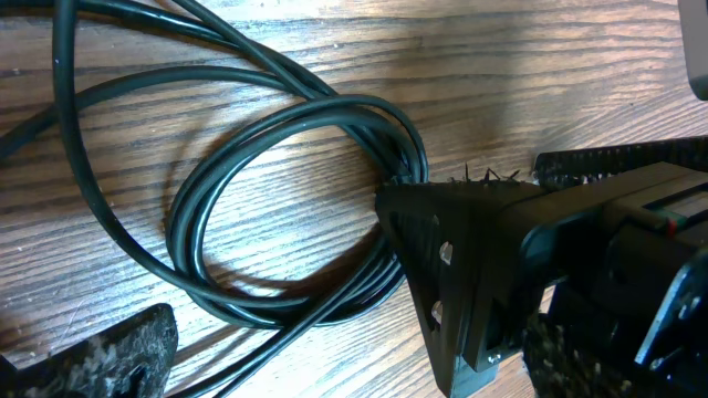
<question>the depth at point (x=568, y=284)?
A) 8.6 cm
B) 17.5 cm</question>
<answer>A</answer>
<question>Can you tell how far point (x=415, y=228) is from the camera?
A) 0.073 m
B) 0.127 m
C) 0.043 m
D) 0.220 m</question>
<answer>B</answer>
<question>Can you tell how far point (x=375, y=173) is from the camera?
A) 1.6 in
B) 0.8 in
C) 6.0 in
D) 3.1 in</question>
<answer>C</answer>
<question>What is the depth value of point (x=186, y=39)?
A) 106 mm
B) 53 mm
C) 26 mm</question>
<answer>A</answer>
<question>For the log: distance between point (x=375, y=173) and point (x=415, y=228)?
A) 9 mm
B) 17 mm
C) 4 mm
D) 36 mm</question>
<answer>D</answer>
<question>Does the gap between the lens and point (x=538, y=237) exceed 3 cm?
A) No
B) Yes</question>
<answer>B</answer>
